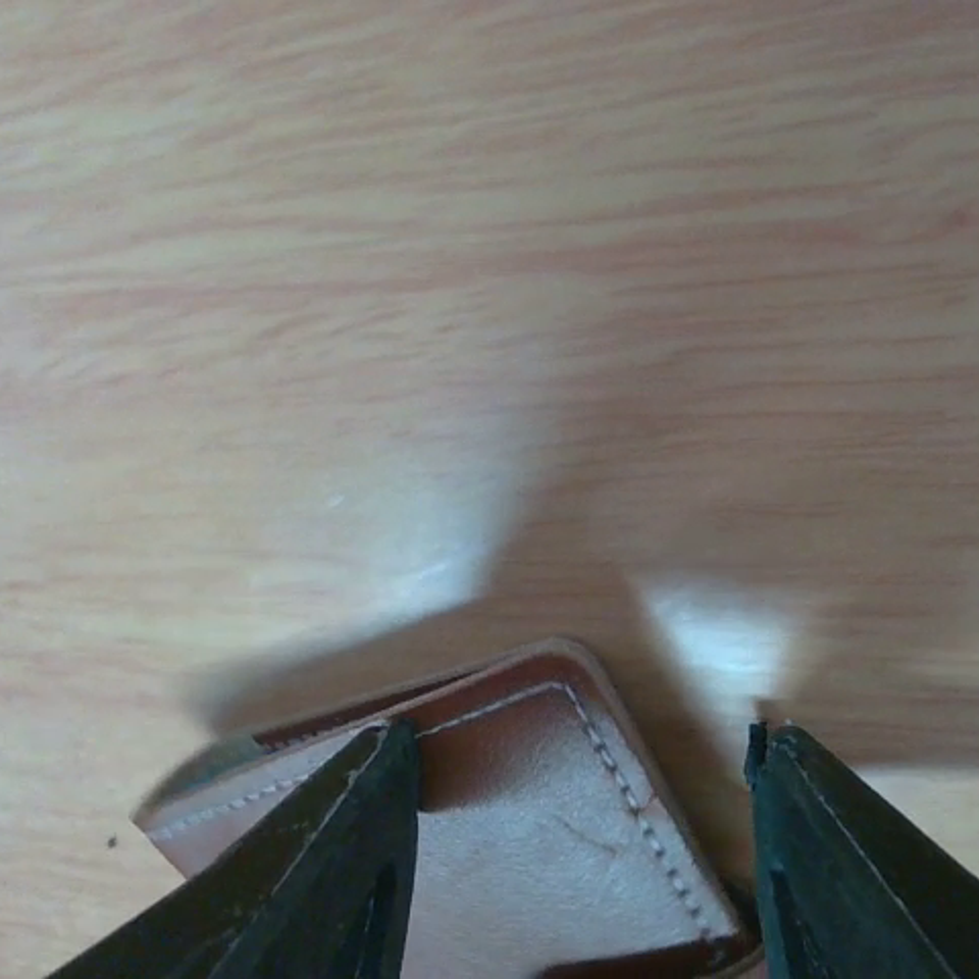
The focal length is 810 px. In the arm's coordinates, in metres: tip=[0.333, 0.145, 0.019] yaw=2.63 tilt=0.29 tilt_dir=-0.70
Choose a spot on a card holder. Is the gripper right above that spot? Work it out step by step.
Card holder: at (545, 816)
Spot straight below the gripper: (584, 767)
Error right in the image ~ -0.005 m
Error up in the image ~ -0.007 m
Image right, in the arm's axes = (cos(yaw), sin(yaw)) = (cos(2.63), sin(2.63)) = (-0.872, 0.490)
Image up, in the arm's axes = (-sin(yaw), cos(yaw)) = (-0.490, -0.872)
Move = error right * image right + error up * image up = -0.005 * (-0.872, 0.490) + (-0.007) * (-0.490, -0.872) = (0.008, 0.004) m
Target = tip + move = (0.333, 0.145) + (0.008, 0.004) = (0.341, 0.149) m
Distance to move = sqrt(0.008**2 + 0.004**2) = 0.009 m
Lined up (within 0.02 m)? 0.009 < 0.02, so yes
